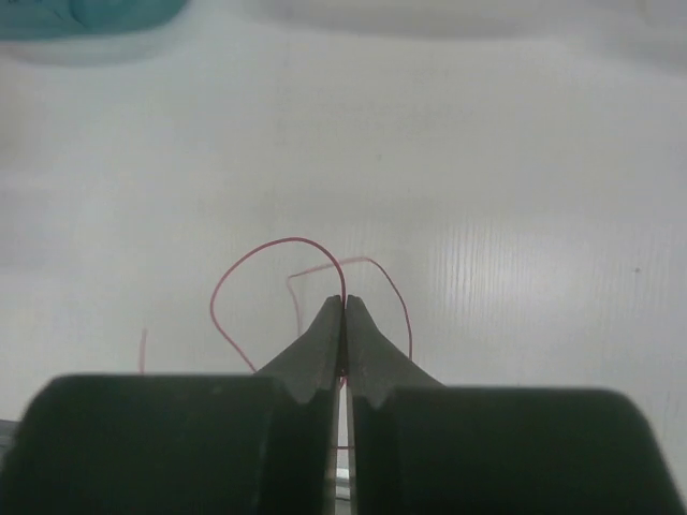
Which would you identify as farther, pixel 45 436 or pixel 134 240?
pixel 134 240

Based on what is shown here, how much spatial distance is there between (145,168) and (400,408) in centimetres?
39.8

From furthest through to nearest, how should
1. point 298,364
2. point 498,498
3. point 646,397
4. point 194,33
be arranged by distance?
1. point 194,33
2. point 646,397
3. point 298,364
4. point 498,498

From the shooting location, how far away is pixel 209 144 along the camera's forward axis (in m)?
0.36

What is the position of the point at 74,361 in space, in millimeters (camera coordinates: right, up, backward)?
(-250, -91, -384)

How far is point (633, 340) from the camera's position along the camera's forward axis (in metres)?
0.31

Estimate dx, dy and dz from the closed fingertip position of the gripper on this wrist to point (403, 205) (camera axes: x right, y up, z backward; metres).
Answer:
(0.048, 0.064, -0.189)

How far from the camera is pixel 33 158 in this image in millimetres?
390

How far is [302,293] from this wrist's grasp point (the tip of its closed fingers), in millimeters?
205

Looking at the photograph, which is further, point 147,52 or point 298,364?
point 147,52

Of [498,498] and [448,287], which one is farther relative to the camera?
[448,287]

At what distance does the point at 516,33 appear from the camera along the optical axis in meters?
0.32

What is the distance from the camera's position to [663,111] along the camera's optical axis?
0.31 metres

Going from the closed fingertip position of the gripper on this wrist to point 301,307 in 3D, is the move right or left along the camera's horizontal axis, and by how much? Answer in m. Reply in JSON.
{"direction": "left", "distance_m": 0.035}

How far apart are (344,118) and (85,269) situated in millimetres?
271

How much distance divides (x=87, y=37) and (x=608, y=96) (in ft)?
1.46

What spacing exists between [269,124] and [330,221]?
3.86 inches

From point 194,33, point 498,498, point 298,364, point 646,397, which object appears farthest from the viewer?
point 194,33

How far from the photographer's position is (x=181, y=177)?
1.205ft

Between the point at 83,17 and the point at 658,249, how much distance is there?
448 millimetres

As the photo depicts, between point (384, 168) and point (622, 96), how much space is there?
0.18 metres

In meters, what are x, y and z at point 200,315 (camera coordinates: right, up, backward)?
(-0.126, -0.046, -0.366)

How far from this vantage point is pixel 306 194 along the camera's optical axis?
1.149 ft

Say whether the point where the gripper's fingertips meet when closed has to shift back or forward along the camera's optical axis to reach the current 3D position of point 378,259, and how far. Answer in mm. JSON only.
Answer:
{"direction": "forward", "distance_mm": 192}

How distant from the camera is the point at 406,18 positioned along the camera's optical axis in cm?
33.7

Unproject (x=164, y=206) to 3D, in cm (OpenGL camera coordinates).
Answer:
(-16.0, 5.0, -37.0)

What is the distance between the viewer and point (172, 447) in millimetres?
30
